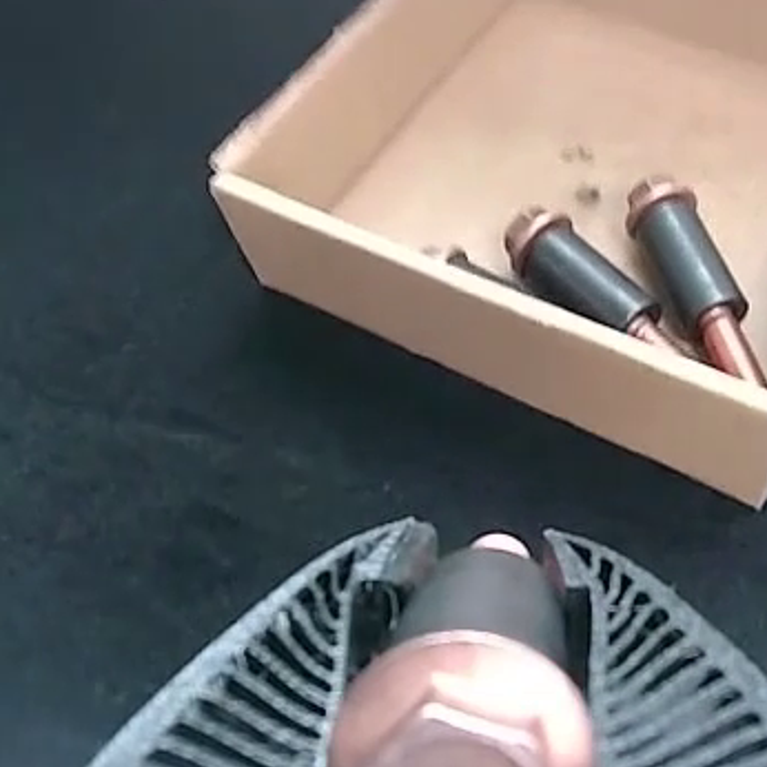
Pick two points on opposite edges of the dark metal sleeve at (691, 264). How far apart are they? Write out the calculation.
Actual size ≈ 1.6 cm
Opposite edges: (664, 279), (716, 251)
Size in pixels = √((716 − 664)² + (279 − 251)²) = 59 px
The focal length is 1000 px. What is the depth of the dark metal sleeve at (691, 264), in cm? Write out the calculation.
Depth = focal length × actual size / size in pixels = 1000 × 1.6 / 59 = 27.1 cm
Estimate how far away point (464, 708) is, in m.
0.082
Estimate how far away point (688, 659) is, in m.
0.107
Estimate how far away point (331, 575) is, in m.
0.117
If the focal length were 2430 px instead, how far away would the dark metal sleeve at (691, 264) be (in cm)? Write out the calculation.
Depth = focal length × actual size / size in pixels = 2430 × 1.6 / 59 = 65.9 cm
